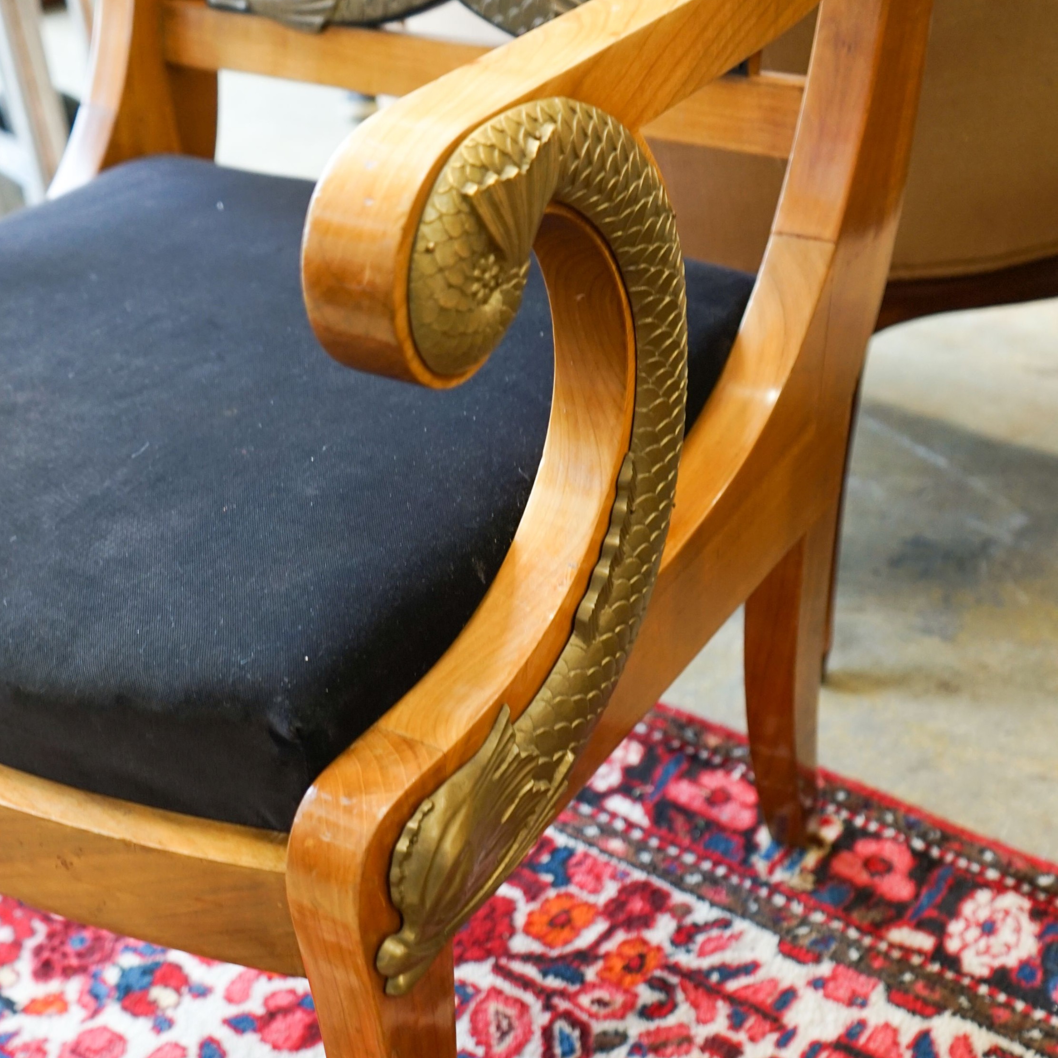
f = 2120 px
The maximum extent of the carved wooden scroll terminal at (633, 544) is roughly 0.4 metres.
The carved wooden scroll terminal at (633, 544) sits 1.0 metres from the camera.
